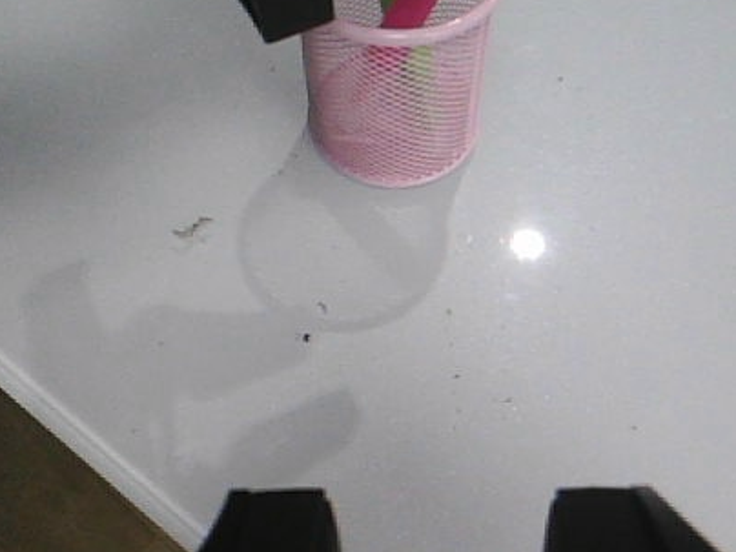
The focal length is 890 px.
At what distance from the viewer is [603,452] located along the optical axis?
0.351 meters

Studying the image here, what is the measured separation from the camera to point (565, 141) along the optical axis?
428mm

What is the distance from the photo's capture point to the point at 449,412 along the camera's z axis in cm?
36.0

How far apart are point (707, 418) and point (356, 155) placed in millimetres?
187

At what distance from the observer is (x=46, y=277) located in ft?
1.297

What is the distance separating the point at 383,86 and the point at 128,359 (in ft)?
0.499

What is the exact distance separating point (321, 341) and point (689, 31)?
25.5 cm

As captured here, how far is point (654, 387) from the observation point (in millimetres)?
364

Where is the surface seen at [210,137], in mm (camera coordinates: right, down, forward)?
(-74, -65, 432)

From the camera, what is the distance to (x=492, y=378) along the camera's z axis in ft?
1.206

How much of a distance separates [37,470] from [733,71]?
89.2cm

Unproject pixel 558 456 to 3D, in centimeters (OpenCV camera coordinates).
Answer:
(7.6, 7.2, 35.0)

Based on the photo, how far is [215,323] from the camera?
15.07 inches

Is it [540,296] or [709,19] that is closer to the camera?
[540,296]

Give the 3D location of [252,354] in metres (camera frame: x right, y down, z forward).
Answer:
(-0.048, 0.033, 0.375)

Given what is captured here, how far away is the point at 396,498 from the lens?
1.126 feet

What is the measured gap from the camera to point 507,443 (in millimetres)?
353

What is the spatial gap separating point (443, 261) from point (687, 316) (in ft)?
0.355

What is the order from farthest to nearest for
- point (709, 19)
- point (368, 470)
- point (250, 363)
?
point (709, 19) → point (250, 363) → point (368, 470)

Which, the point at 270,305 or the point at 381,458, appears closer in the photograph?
the point at 381,458

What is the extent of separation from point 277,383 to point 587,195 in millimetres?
166

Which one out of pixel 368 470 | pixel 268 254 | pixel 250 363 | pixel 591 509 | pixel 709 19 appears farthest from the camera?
pixel 709 19

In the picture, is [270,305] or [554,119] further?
[554,119]
